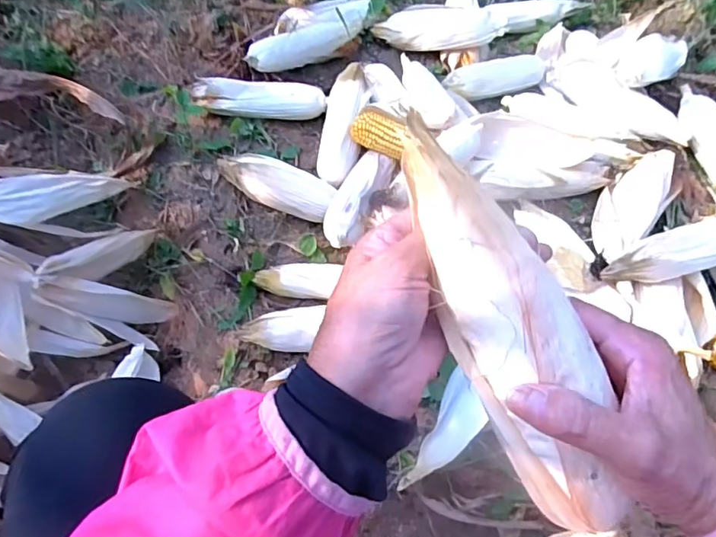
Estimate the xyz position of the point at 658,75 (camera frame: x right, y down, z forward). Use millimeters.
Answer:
(452, -290, 785)

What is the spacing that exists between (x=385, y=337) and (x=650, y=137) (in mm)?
779

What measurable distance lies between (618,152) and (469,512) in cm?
57.1

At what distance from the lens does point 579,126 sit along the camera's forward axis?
2.845ft

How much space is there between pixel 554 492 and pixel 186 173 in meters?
0.773

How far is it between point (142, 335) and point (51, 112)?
0.523 meters

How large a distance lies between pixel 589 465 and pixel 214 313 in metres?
0.581

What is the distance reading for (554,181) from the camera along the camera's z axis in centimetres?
75.0

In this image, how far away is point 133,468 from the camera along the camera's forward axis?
259 mm

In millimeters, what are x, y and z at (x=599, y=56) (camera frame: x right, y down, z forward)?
(398, -348, 859)

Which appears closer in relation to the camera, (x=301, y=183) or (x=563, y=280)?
(x=563, y=280)

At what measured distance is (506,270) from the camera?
0.728ft

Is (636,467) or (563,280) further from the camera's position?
(563,280)

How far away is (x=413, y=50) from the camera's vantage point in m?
0.958

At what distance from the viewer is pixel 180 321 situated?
2.478ft

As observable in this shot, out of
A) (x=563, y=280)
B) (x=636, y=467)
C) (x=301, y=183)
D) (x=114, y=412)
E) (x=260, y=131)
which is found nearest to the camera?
(x=636, y=467)

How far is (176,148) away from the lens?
89.1cm

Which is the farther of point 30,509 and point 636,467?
point 30,509

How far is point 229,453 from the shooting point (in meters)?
0.221

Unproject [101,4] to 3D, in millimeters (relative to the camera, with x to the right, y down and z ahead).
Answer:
(-533, -548, 1094)

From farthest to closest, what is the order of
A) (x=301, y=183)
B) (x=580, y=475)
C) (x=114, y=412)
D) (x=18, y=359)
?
1. (x=301, y=183)
2. (x=18, y=359)
3. (x=114, y=412)
4. (x=580, y=475)

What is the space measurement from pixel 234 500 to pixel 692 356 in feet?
1.959

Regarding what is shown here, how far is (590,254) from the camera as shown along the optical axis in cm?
68.7
